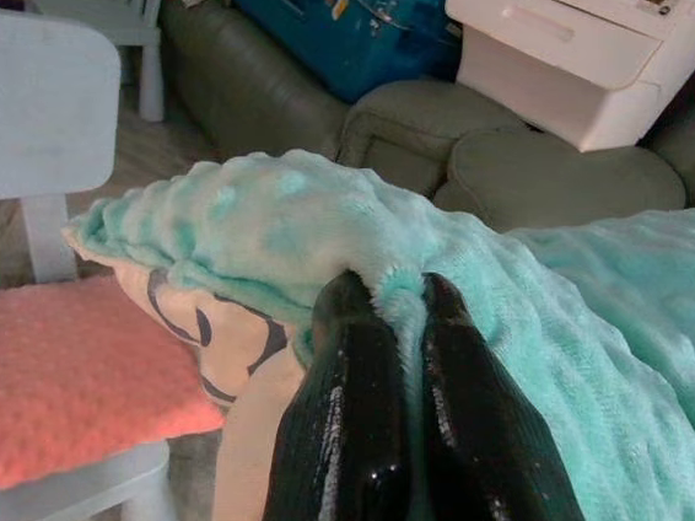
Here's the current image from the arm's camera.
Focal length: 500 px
Query: Judging from the image, how far is the surface at 310,105 from the surface at 618,237, in centimetres? Roughly is fine. Reply in plain English.
Result: Roughly 91 cm.
Query: The surface at 25,71 or the surface at 238,180: which one is nearer the camera? Reply in plain English.
Result: The surface at 238,180, by the look of it.
Query: Could you estimate how far the surface at 650,471 is from the camera, in centimetres? Roughly is fine. Reply in plain English.
Result: 10 cm or so.
Query: what is distance of the surface at 310,105 to the camera
Use centimetres. Roughly is fine. Reply in plain English.
Result: That's 103 cm.
Query: Please compute the straight-line distance between the surface at 604,275 and the surface at 25,71. Use centimetres. Roughly is fine. Reply in plain English.
Result: They're about 56 cm apart.
